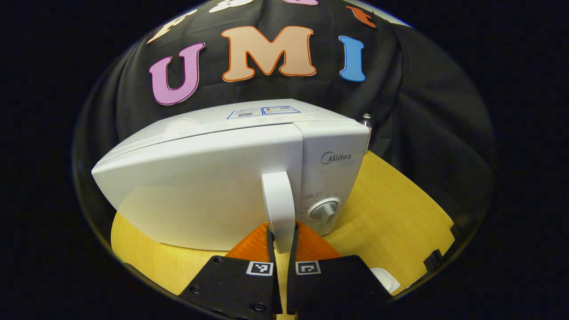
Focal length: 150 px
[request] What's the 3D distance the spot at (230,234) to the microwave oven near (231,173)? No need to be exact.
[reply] About 5 inches, straight-line.
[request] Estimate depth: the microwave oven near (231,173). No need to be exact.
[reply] Roughly 4 inches.
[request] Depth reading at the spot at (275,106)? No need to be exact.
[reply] That's 8 inches.
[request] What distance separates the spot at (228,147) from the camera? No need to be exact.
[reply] Maybe 4 inches.
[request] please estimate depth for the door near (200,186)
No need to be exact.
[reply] 4 inches.
